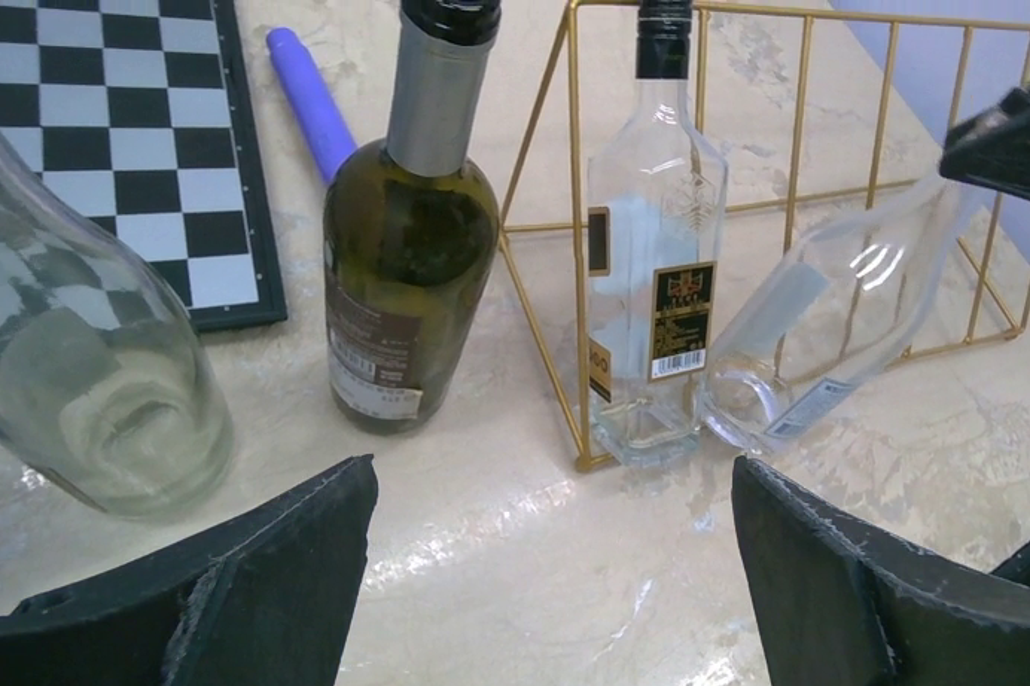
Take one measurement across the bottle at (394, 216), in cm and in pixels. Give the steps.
Physical size ≈ 6.8 cm
Endpoints: (325, 216), (497, 217)
Apparent size = √((497 − 325)² + (217 − 216)²) = 172 px
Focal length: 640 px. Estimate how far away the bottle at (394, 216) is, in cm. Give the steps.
Distance from the camera = focal length × physical size ÷ apparent size = 640 × 6.8 ÷ 172 = 25.3 cm
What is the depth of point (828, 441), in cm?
52.4
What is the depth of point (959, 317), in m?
0.649
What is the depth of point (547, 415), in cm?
45.2
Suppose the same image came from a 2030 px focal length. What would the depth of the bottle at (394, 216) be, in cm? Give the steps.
Distance from the camera = focal length × physical size ÷ apparent size = 2030 × 6.8 ÷ 172 = 80.3 cm
